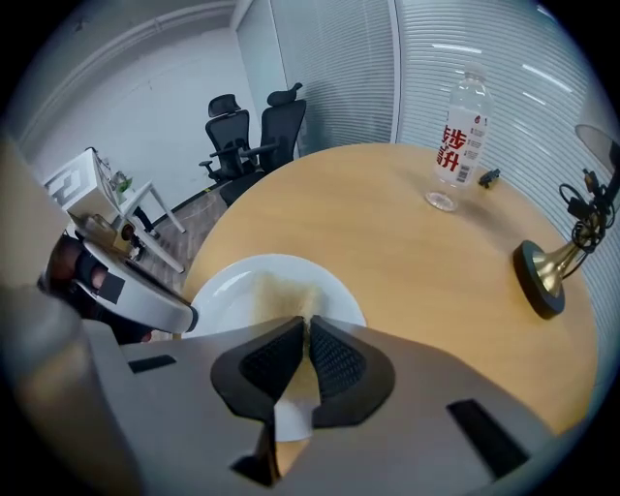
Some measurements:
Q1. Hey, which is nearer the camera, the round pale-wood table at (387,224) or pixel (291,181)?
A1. That's the round pale-wood table at (387,224).

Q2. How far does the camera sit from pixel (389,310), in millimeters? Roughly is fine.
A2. The camera is 120 millimeters from pixel (389,310).

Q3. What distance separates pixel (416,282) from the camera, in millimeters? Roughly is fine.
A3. 132 millimeters from the camera.

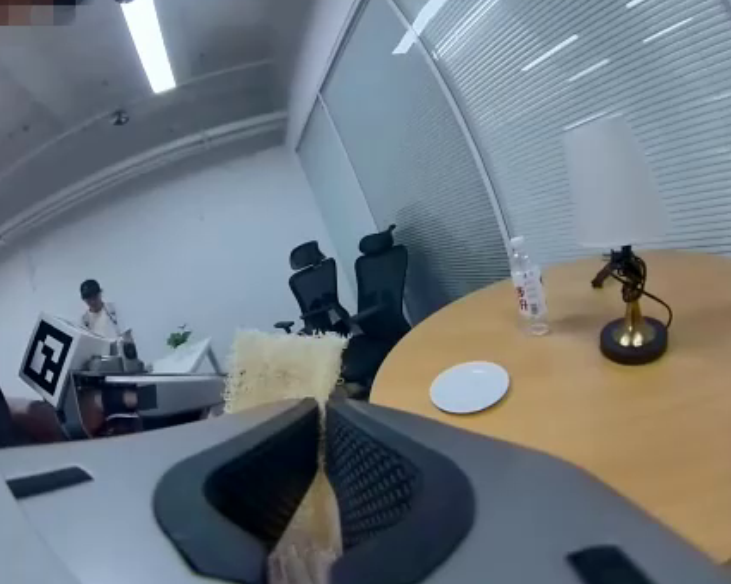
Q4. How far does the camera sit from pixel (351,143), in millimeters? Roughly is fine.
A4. The camera is 1873 millimeters from pixel (351,143).

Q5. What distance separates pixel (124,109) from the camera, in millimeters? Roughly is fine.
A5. 1528 millimeters from the camera.

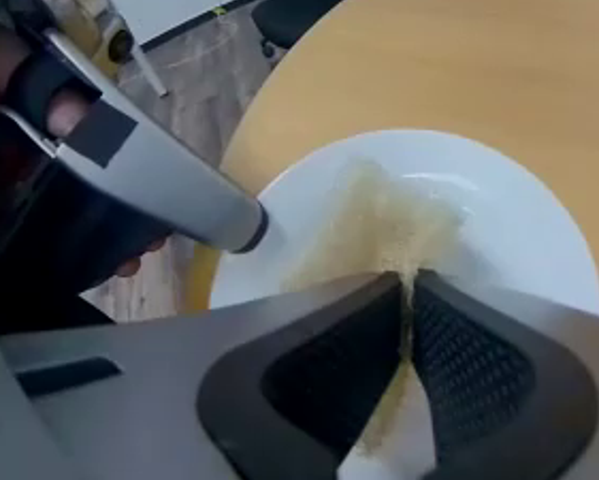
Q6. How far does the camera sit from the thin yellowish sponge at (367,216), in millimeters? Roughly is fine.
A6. The camera is 125 millimeters from the thin yellowish sponge at (367,216).

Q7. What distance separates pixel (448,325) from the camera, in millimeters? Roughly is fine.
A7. 87 millimeters from the camera.

